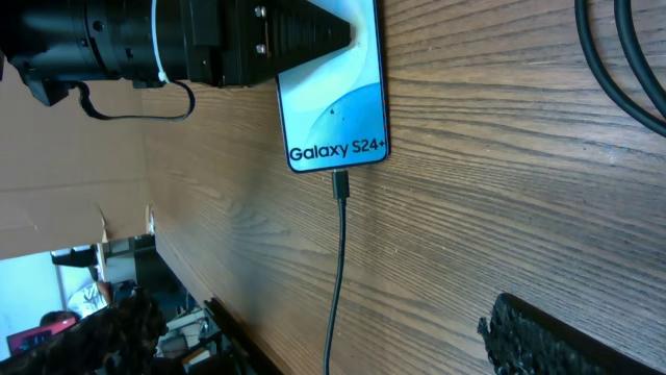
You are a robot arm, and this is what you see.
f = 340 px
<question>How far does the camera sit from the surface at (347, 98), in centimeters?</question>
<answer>24.5 cm.</answer>
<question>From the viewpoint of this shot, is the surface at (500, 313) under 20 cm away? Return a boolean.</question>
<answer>True</answer>
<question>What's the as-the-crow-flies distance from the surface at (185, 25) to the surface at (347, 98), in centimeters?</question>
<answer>11.2 cm.</answer>
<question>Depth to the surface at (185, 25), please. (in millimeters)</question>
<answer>191 mm.</answer>
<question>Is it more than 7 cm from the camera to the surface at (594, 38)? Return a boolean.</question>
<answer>True</answer>
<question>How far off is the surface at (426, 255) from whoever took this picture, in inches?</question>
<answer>9.5 in.</answer>
